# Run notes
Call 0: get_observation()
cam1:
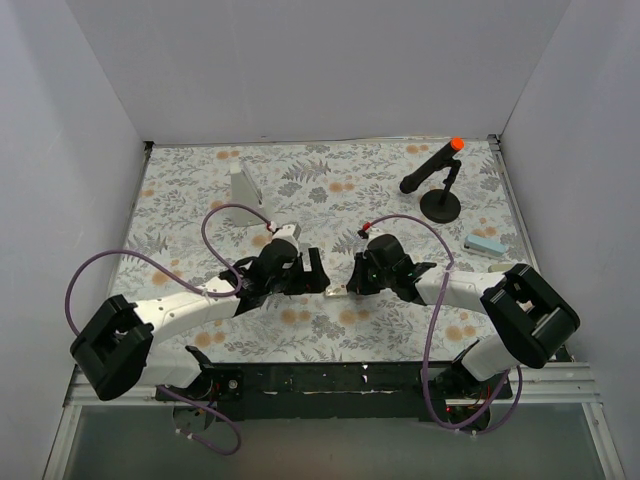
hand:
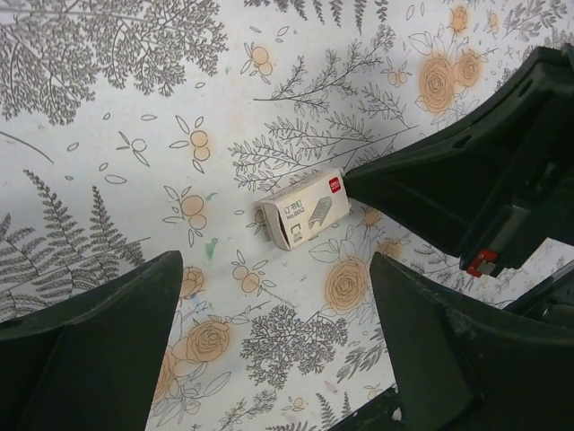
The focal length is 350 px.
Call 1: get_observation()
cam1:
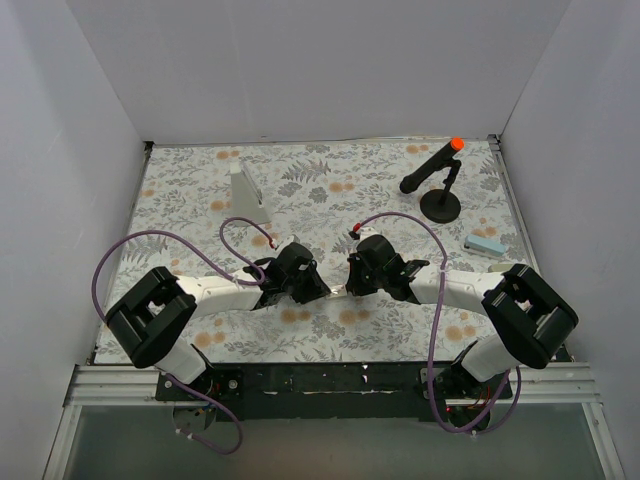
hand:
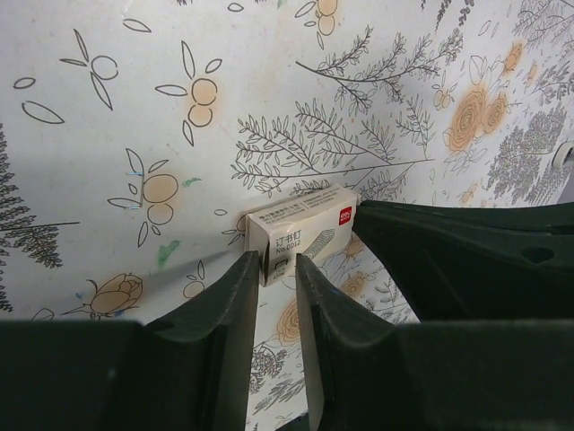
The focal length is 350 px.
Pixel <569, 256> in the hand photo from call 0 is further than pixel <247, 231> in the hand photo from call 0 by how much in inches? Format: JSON {"answer_in": 8.2}
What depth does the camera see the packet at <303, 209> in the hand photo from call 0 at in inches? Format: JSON {"answer_in": 8.2}
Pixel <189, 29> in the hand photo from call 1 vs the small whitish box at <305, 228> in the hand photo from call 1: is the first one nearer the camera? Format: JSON {"answer": true}
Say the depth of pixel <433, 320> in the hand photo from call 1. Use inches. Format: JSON {"answer_in": 6.5}
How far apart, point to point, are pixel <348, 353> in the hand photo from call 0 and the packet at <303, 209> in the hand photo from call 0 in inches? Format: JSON {"answer_in": 5.1}
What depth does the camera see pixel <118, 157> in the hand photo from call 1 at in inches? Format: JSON {"answer_in": 4.4}
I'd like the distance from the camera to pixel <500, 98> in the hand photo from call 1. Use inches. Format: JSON {"answer_in": 10.1}
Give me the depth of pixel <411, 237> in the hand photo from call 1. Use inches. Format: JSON {"answer_in": 6.2}
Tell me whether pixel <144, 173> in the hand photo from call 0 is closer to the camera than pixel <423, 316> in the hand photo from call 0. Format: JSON {"answer": false}
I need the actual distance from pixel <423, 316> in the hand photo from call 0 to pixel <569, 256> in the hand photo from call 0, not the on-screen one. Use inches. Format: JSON {"answer_in": 17.8}
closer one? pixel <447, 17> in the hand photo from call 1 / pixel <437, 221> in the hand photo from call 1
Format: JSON {"answer": "pixel <437, 221> in the hand photo from call 1"}
